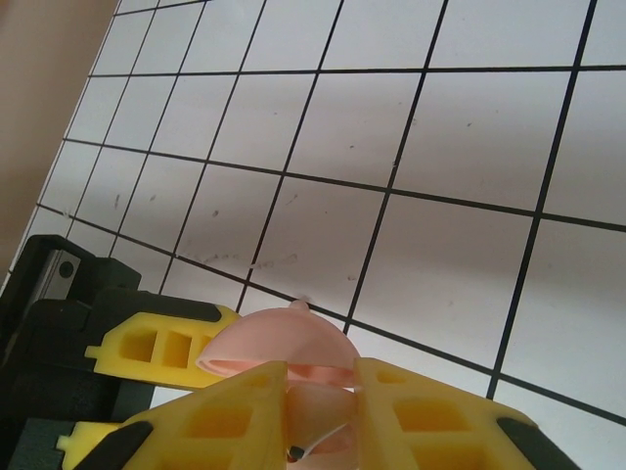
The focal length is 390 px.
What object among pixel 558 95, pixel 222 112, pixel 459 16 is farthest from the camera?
pixel 222 112

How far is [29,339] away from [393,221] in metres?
0.224

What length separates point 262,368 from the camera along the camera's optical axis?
0.084 m

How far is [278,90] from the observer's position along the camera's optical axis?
1.210 feet

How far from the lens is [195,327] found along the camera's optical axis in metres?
0.120

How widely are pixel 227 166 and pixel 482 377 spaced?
281mm

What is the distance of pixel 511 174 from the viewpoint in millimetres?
250

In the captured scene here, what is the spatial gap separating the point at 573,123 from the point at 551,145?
18 millimetres

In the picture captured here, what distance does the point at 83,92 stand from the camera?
558 millimetres

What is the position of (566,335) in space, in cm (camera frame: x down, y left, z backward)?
(5.4, -14.3, -21.5)

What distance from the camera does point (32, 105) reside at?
0.564 m

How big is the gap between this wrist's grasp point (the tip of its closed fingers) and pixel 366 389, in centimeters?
2.2

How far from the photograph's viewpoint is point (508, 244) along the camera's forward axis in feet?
0.789

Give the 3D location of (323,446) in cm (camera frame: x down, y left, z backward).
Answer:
(4.9, -0.2, -9.1)

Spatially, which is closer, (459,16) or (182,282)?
(459,16)

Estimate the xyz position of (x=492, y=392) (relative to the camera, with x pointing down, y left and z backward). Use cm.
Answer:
(9.0, -10.5, -22.5)

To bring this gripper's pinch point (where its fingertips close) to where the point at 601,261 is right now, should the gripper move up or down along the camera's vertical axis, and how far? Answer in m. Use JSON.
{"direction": "up", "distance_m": 0.022}

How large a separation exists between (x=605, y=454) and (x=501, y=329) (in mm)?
75

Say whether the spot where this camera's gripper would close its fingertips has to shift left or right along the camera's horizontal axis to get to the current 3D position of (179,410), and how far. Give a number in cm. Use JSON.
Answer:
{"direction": "left", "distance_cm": 2.6}

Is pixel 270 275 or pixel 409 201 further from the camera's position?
pixel 270 275

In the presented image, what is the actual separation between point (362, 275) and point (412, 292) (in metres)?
0.039

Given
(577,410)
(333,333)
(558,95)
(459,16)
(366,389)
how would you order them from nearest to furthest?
(366,389)
(333,333)
(577,410)
(558,95)
(459,16)

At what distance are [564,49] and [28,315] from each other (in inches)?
12.74

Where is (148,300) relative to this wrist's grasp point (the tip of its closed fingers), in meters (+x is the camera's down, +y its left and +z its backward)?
(-0.015, 0.054, -0.028)

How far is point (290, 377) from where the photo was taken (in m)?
0.097

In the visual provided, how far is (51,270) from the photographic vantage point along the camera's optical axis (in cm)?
13.3

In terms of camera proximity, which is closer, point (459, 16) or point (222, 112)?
point (459, 16)
